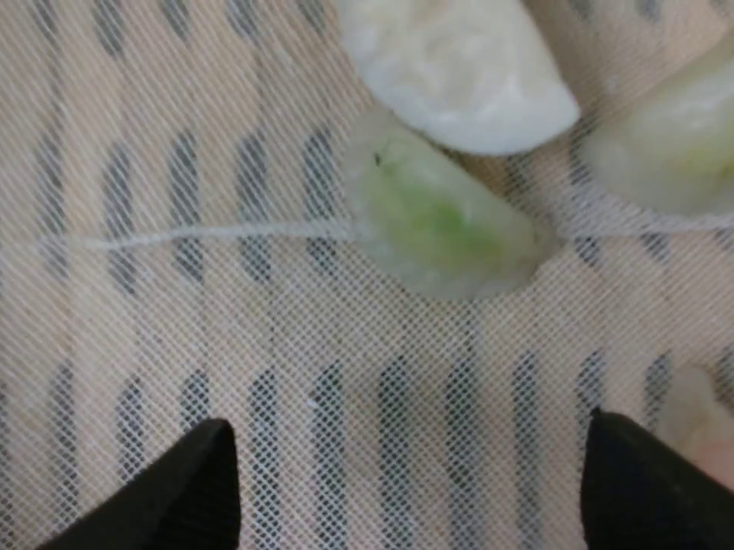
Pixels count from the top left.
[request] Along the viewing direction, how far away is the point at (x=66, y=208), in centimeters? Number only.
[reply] 13.0
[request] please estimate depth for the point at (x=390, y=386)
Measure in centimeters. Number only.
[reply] 13.4
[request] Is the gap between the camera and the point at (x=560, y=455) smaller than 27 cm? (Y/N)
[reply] Y.
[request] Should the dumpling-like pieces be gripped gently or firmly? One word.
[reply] Gently
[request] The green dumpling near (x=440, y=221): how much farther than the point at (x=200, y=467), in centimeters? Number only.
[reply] 3.5
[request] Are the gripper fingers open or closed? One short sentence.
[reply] The gripper fingers are open.
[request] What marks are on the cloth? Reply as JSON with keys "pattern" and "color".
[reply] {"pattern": "rows of short dashes", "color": "blue-grey"}
